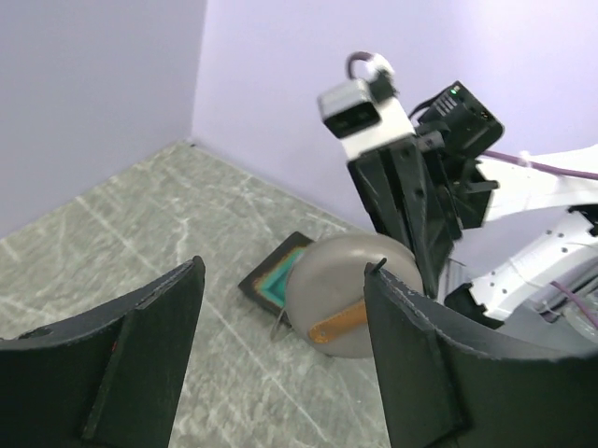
<question>i need the depth for point (x=156, y=266)
A) 64.0 centimeters B) 124.1 centimeters</question>
<answer>A</answer>
<question>Determine whether point (x=86, y=231) is located at a distance greater than 27 centimeters from the camera.
A) No B) Yes</question>
<answer>B</answer>
<question>Depth-wise, how much farther is point (x=291, y=31) than point (x=438, y=161)?
A) 222.7 centimeters B) 46.1 centimeters C) 77.9 centimeters D) 131.7 centimeters</question>
<answer>B</answer>
